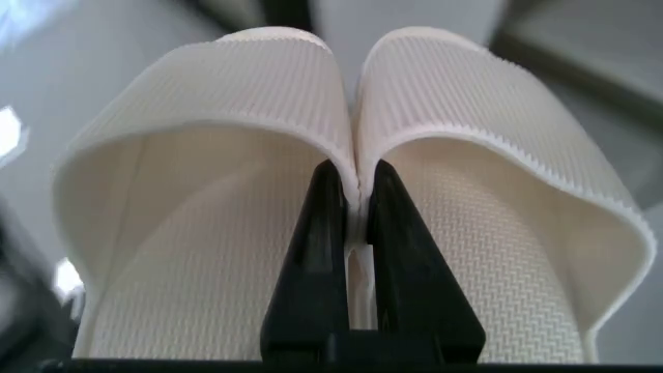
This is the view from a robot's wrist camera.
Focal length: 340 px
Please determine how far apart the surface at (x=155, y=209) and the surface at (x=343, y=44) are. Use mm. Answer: 432
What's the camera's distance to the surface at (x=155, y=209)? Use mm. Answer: 161
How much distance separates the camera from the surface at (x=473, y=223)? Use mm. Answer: 149
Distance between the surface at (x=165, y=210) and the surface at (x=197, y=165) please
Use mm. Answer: 27
